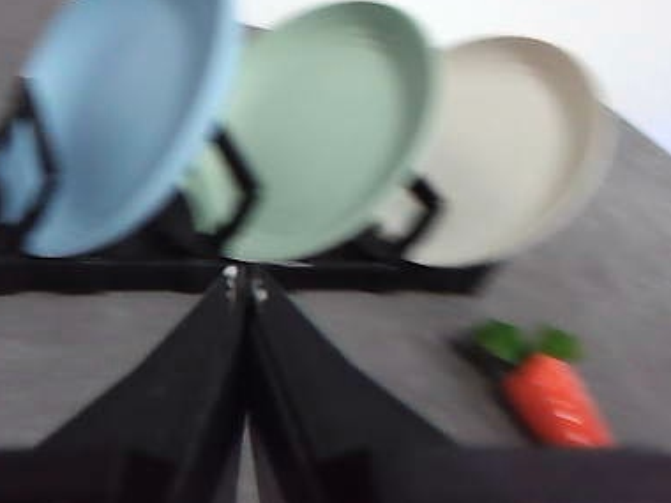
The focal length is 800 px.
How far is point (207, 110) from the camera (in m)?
0.380
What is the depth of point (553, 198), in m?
0.549
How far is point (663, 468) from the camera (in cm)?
5.6
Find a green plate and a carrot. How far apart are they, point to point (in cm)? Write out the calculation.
Green plate: at (331, 105), depth ≈ 54.5 cm
Carrot: at (546, 392), depth ≈ 49.3 cm
Difference across the image ≈ 21.8 cm
Depth difference = 54.5 - 49.3 = 5.2 cm
Distance = sqrt(difference across the image^2 + depth difference^2) = sqrt(21.8^2 + 5.2^2) = 22.4 cm
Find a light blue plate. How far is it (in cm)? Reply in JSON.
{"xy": [128, 75], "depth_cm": 47.7}
